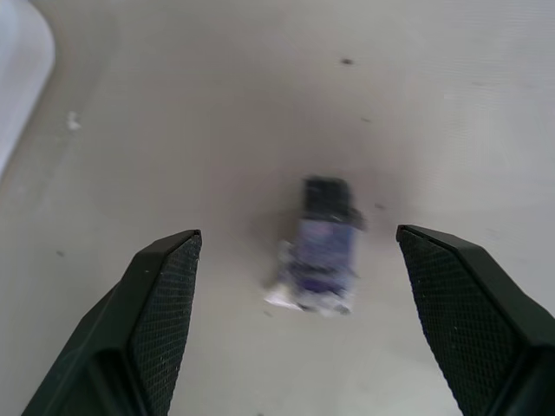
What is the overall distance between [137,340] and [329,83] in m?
0.087

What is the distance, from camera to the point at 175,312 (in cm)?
7.9

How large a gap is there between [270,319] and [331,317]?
0.019 meters

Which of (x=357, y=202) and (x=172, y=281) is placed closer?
(x=172, y=281)

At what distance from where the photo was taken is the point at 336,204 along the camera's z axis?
0.326ft

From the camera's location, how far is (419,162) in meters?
0.105

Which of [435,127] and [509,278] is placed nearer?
[509,278]

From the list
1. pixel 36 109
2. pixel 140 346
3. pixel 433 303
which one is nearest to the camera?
pixel 140 346

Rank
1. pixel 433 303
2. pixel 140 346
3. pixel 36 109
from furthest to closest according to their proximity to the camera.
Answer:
pixel 36 109 > pixel 433 303 > pixel 140 346

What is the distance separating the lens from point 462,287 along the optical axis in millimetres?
70

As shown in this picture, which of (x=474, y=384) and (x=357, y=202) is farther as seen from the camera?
(x=357, y=202)

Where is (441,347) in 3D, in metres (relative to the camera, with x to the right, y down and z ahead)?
(0.039, 0.032, 0.078)

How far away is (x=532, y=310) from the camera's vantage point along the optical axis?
6.1cm

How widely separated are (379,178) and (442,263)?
3.6cm

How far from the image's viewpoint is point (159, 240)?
90 millimetres

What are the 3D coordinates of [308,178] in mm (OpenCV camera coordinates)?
(11, -9, 107)

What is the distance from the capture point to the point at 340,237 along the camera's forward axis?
95 mm

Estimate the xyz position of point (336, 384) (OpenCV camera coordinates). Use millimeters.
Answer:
(20, 57, 109)

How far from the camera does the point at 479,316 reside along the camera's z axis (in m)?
0.065

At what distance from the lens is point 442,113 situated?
10.4 centimetres

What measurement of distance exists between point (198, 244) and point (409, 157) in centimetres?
6.9

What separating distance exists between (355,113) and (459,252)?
0.052m

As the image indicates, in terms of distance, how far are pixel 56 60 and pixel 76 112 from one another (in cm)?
1.9
